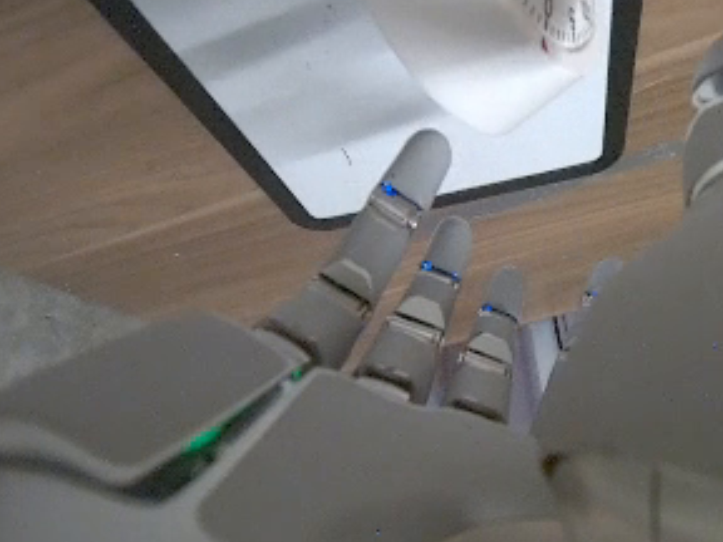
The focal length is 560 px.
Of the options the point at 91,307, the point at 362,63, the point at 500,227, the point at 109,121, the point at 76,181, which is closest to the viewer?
the point at 362,63

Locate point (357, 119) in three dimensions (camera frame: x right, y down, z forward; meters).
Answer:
(0.002, -0.071, 0.299)

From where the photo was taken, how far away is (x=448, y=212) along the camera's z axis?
39.1 cm

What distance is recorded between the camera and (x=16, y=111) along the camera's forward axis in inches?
12.26

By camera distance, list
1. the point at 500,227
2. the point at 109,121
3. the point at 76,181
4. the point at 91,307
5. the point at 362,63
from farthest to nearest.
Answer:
the point at 91,307
the point at 500,227
the point at 76,181
the point at 109,121
the point at 362,63

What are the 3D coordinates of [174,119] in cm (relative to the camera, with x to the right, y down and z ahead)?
(-8.6, -6.9, 31.5)

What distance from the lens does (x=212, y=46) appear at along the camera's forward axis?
0.864 ft

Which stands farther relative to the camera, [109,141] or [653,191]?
[653,191]

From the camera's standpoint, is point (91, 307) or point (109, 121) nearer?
point (109, 121)

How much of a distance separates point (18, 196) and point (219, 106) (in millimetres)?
143

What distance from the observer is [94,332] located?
0.485 m

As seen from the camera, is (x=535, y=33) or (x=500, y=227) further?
(x=500, y=227)

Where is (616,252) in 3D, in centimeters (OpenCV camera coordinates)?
(22.3, -1.6, 45.5)

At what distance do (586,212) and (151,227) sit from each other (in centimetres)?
29.3

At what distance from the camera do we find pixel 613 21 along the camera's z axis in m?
0.238

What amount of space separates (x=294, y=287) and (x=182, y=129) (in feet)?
0.607

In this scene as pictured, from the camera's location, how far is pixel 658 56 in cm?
26.8

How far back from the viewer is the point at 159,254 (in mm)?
429

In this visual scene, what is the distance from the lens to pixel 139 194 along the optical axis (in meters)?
0.369

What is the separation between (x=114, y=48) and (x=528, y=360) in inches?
18.36

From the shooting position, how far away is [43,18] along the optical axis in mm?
265

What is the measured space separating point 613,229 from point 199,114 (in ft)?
0.999

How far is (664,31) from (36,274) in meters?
0.420
